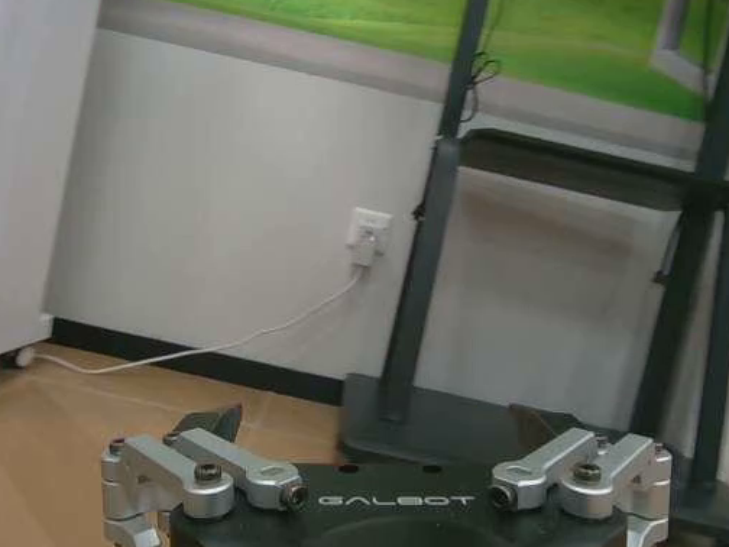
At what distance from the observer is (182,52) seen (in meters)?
1.20

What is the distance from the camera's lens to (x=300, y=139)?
1216 mm

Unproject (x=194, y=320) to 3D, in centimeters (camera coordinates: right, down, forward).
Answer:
(-37.4, 10.4, 122.9)

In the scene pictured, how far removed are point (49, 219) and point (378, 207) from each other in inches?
25.05

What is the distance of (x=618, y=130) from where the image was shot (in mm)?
1242

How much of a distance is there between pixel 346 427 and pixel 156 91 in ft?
2.70

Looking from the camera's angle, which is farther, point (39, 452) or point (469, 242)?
point (469, 242)

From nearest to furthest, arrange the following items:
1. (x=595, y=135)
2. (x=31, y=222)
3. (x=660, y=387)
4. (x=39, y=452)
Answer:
(x=39, y=452), (x=31, y=222), (x=660, y=387), (x=595, y=135)

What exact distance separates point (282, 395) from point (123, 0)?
908 mm

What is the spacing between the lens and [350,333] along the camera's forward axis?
124.4 centimetres

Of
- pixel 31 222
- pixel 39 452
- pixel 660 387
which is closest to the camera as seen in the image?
pixel 39 452

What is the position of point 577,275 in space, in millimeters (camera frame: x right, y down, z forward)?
(470, 6, 1258)

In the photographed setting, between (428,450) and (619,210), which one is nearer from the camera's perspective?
(428,450)

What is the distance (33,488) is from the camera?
2.089 feet

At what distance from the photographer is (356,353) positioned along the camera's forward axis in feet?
4.09

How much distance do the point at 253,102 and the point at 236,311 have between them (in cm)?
45.3

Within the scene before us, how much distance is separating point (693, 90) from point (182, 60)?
43.36 inches

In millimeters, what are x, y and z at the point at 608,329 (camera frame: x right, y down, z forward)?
(542, 125, 1267)

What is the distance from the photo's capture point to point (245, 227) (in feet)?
4.01

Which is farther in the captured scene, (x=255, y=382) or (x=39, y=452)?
(x=255, y=382)

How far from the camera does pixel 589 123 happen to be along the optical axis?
1.24m

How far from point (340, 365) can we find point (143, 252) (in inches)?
19.49

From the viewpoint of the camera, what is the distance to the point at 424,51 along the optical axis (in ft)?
3.99
